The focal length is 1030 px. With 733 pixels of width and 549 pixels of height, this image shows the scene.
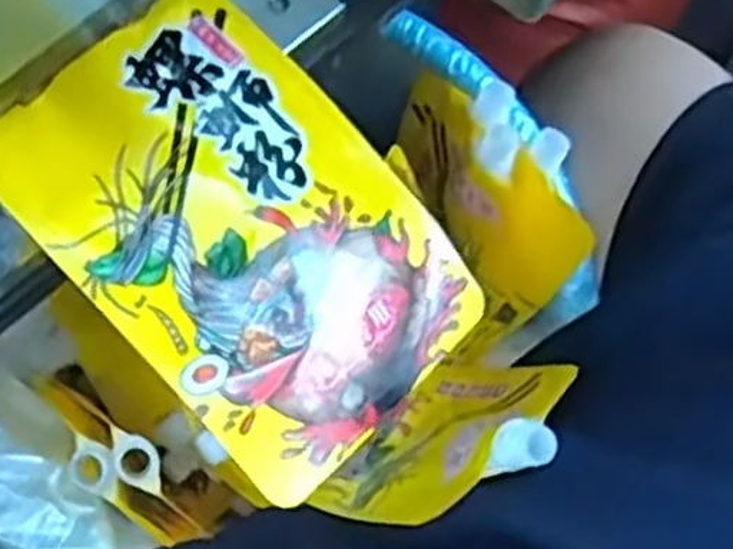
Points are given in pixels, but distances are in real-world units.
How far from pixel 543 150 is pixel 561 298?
0.08 m

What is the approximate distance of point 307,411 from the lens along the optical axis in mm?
342

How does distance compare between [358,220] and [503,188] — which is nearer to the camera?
[358,220]

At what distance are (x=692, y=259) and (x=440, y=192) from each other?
0.469ft

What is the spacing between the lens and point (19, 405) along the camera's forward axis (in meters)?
0.54

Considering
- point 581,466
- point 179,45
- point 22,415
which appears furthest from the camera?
point 22,415

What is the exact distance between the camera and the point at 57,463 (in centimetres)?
51.4

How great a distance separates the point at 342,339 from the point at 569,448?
6.04 inches

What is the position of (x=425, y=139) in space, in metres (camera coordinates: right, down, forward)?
(0.033, -0.080, 0.631)

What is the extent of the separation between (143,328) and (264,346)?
0.134 feet

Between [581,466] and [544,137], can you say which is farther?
[544,137]

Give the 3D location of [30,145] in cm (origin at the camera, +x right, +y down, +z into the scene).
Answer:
(-11.7, -4.5, 35.0)

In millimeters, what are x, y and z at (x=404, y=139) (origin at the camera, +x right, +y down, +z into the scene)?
(21, -82, 647)

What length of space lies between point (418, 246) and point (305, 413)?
0.08 m

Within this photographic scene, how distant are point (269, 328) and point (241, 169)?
0.188ft

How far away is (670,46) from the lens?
666mm

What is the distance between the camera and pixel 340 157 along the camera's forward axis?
0.38 m

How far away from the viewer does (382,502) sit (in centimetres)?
49.8

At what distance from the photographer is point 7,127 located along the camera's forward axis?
349mm

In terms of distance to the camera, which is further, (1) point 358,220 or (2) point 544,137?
(2) point 544,137

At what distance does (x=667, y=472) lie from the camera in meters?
0.41

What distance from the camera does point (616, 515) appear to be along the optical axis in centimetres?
39.5

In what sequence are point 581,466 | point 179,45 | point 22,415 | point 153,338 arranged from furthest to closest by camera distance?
point 22,415
point 581,466
point 179,45
point 153,338
